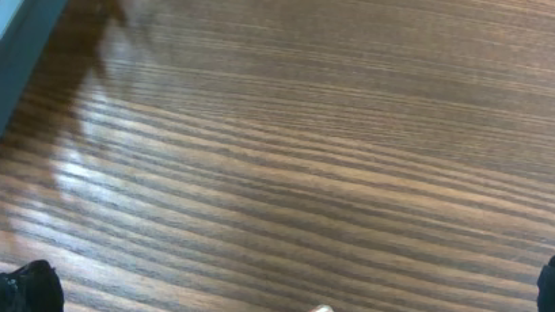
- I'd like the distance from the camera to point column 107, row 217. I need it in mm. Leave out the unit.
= 214
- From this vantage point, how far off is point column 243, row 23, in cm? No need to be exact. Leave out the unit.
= 26
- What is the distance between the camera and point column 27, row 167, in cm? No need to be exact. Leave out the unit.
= 22
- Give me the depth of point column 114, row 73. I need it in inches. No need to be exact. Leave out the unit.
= 10
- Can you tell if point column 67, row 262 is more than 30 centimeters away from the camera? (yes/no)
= No
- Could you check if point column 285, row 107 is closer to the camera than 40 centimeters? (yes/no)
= Yes
